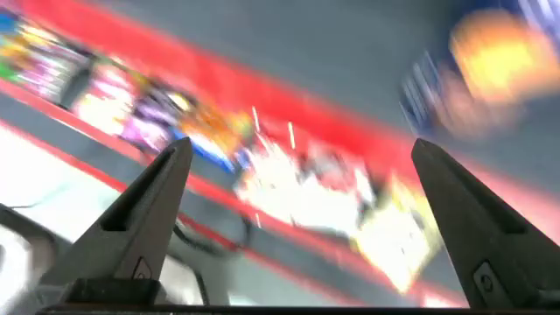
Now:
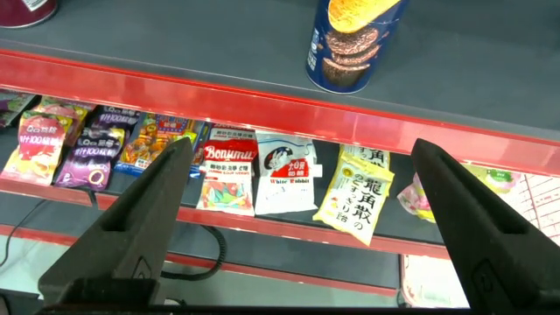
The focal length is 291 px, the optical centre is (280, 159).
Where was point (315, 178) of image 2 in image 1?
[362, 198]
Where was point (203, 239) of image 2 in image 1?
[233, 219]
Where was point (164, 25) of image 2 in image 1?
[259, 15]
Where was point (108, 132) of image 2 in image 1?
[173, 98]
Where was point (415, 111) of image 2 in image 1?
[526, 184]
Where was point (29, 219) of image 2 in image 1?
[88, 155]
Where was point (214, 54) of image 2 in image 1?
[305, 60]
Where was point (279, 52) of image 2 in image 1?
[377, 72]
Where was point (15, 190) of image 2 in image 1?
[83, 130]
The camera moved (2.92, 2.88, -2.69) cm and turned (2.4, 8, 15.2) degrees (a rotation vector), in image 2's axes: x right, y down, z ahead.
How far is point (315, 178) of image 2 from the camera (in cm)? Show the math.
In image 1: (362, 198)
Lens distortion: small
With the camera's turn undone = (362, 198) rotated by (-2.4, -8, -15.2) degrees = (329, 192)
Parallax in x = 329 - 315 = 14 px
Pixels from centre = 329 - 280 = 49 px
Depth = (focal length * move right - pixels from centre * move ahead) / parallax = (291 * 2.92 - 49 * (-2.69)) / 14 = (849.72 - (-131.81)) / 14 = 981.53 / 14 = 70.1 cm
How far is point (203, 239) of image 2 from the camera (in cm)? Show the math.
In image 1: (233, 219)
Lens distortion: small
With the camera's turn undone = (233, 219) rotated by (-2.4, -8, -15.2) degrees = (210, 250)
Parallax in y = 250 - 239 = 11 px
Pixels from centre = 250 - 159 = 91 px
Depth = (focal length * move down - pixels from centre * move ahead) / parallax = (291 * 2.88 - 91 * (-2.69)) / 11 = (838.08 - (-244.79)) / 11 = 1082.87 / 11 = 98.4 cm
